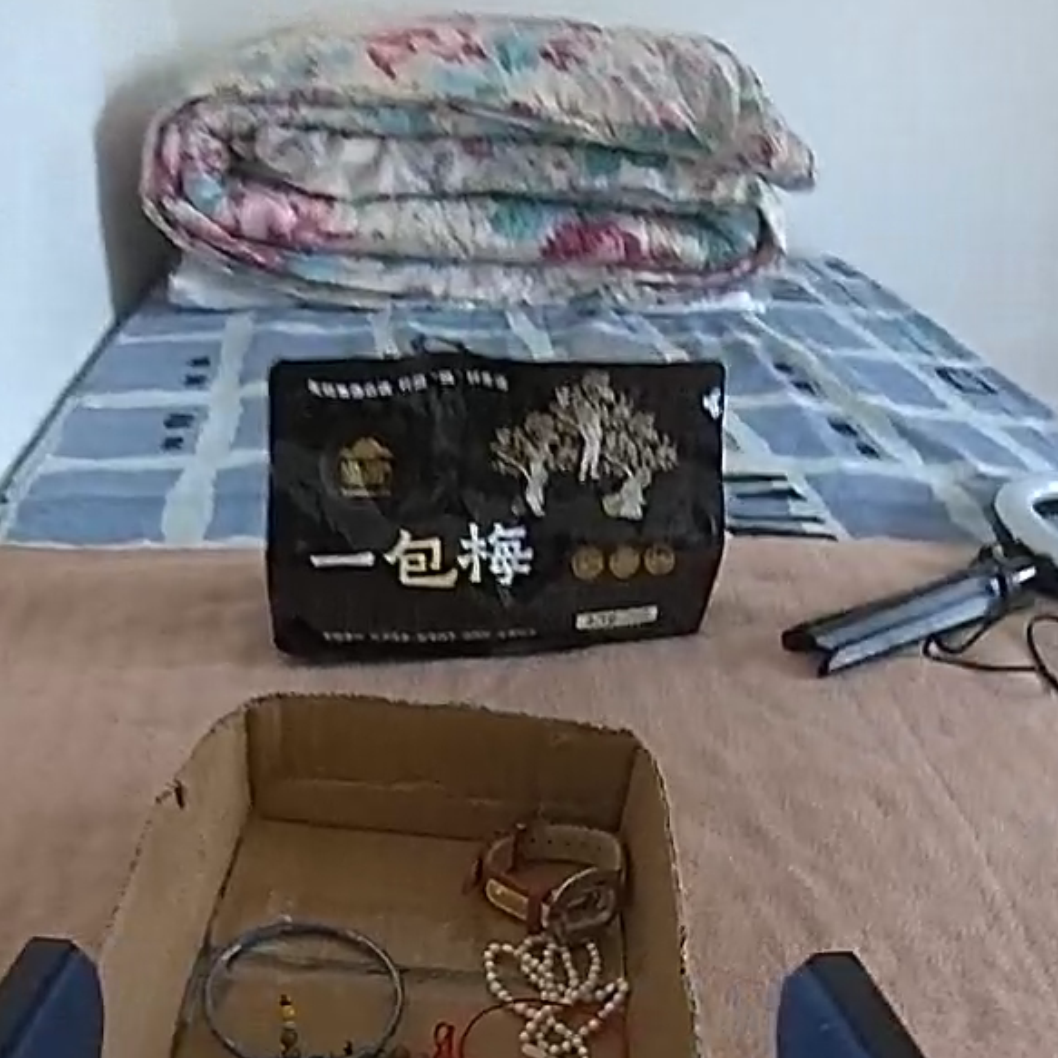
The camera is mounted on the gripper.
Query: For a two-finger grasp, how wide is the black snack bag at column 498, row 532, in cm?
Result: My estimate is 15.0 cm.
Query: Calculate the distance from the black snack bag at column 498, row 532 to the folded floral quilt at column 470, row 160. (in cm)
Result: Somewhere around 73.0 cm.
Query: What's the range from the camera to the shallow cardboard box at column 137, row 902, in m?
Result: About 0.348 m.
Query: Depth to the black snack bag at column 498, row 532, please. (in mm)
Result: I'd say 549 mm.
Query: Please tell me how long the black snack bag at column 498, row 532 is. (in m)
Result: Roughly 0.235 m at its longest.
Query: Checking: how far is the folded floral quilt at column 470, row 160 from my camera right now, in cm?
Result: Depth: 110.5 cm.
